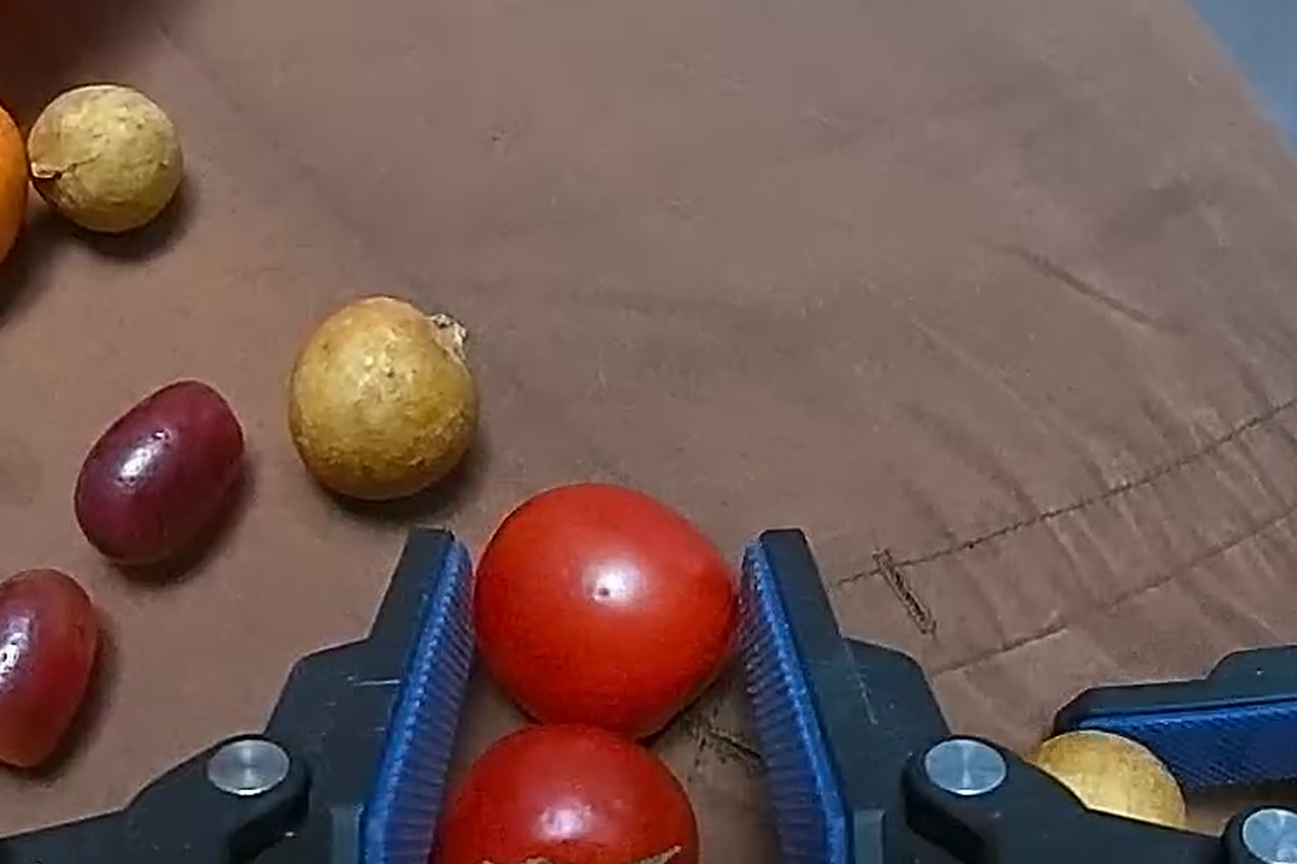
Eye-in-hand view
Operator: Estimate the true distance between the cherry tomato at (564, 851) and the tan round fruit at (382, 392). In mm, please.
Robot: 65 millimetres
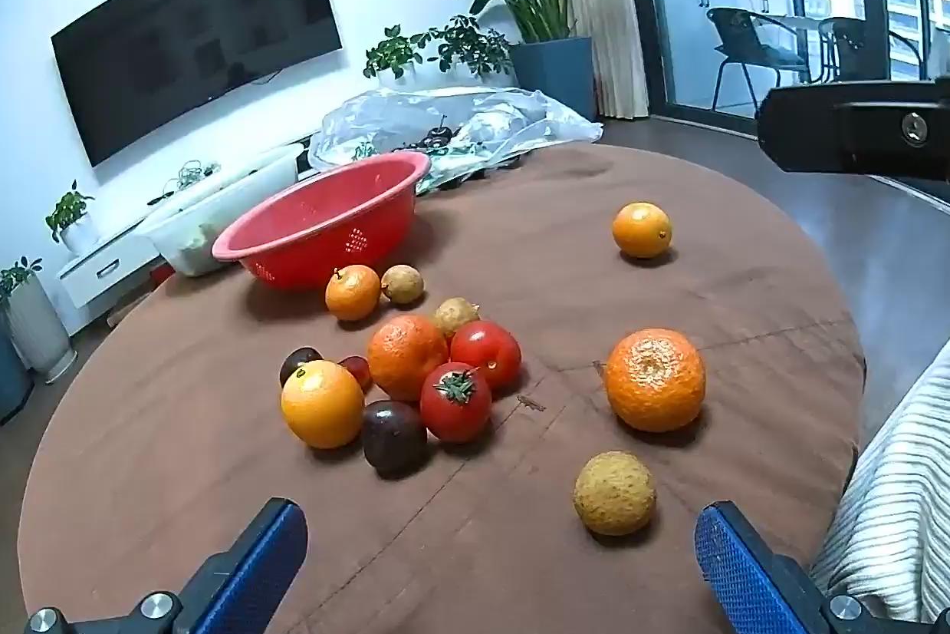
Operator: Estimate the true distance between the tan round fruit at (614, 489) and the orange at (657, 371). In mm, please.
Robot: 49 millimetres
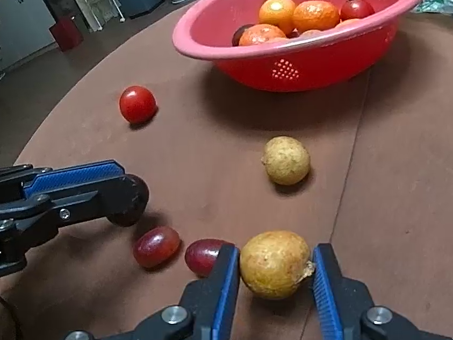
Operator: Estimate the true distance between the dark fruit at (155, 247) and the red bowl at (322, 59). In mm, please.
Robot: 140 millimetres
